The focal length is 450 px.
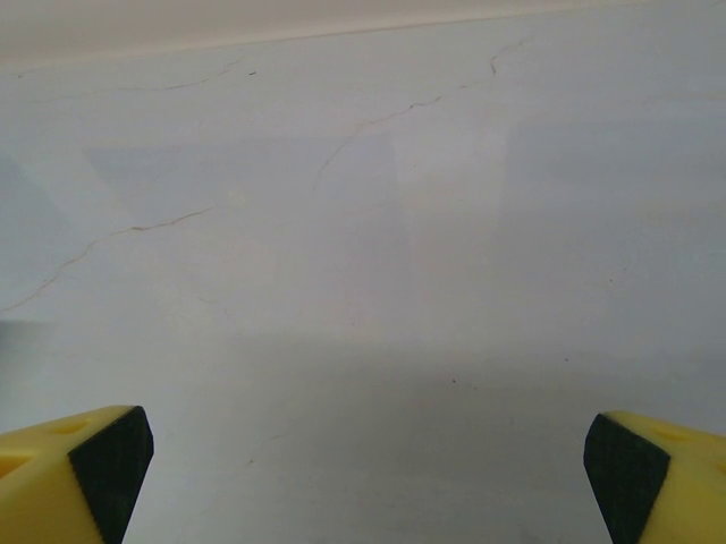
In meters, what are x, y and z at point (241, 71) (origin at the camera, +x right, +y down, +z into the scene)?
(-0.100, -0.167, 0.369)

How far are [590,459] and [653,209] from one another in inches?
6.29

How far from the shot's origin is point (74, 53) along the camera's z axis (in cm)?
47.7

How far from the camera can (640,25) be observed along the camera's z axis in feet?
1.018

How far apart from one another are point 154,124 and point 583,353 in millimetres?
328

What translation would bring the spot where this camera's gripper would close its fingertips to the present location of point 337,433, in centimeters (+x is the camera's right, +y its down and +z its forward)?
(-1.0, 2.6, 7.1)

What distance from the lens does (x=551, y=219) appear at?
0.213 metres

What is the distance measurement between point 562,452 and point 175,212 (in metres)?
0.233

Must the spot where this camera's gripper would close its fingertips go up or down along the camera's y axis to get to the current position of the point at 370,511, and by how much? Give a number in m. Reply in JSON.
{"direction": "down", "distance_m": 0.046}

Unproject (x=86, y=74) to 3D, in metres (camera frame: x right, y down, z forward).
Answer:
(-0.262, -0.189, 0.422)

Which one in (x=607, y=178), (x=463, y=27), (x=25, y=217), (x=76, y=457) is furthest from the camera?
(x=463, y=27)

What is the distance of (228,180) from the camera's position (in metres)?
0.275

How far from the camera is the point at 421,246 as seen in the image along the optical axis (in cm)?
21.6

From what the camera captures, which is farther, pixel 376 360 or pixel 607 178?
pixel 607 178

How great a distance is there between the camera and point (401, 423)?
0.164 m

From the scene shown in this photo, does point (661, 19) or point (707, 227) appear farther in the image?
point (661, 19)

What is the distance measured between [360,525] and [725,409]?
128 millimetres

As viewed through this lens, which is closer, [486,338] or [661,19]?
[486,338]

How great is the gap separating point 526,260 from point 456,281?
34 mm

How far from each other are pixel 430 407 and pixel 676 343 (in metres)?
0.095

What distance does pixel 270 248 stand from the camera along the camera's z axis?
232 mm

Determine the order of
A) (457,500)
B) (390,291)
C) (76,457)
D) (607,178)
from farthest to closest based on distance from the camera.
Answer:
(607,178)
(390,291)
(457,500)
(76,457)

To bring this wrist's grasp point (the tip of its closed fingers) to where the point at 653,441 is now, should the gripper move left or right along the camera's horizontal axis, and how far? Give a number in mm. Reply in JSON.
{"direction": "right", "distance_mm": 49}

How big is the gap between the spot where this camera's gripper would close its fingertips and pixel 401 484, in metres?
0.070

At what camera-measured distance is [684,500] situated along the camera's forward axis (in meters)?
0.067

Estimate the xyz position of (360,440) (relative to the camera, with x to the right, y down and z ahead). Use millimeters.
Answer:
(0, 61, 162)

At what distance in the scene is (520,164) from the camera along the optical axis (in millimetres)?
240
